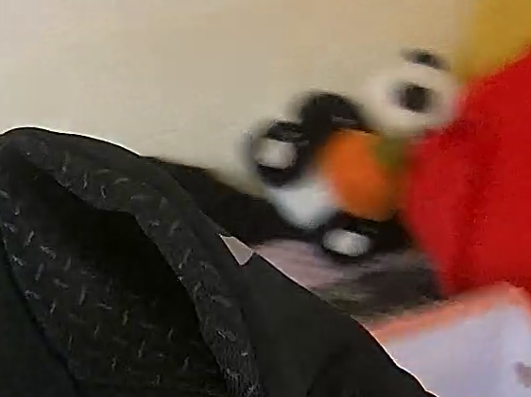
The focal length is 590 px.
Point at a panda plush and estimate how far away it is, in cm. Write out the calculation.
Pixel: (327, 165)
Edge pixels: (341, 95), (405, 243)
Apparent size = sqrt((405 - 341)^2 + (243 - 95)^2) = 161 px
Actual size ≈ 20.6 cm
Depth = focal length * actual size / apparent size = 590 * 20.6 / 161 = 75.5 cm
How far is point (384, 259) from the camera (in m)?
0.72
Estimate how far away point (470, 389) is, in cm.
44.0
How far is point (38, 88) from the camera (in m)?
0.74
